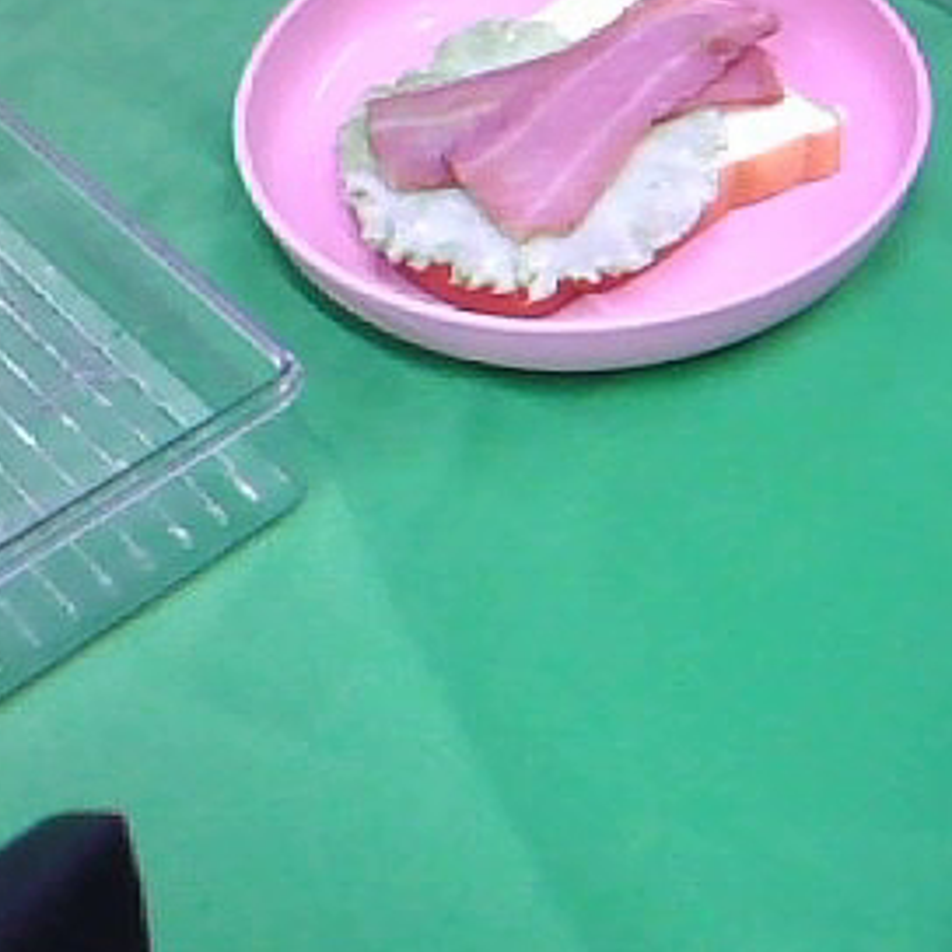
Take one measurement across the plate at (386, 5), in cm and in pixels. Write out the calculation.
Real size ≈ 20.7 cm
Edge pixels: (236, 131), (929, 131)
Size in the image = 929 - 236 = 693 px
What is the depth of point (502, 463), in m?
0.470
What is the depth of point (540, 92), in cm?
51.5
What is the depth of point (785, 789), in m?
0.406
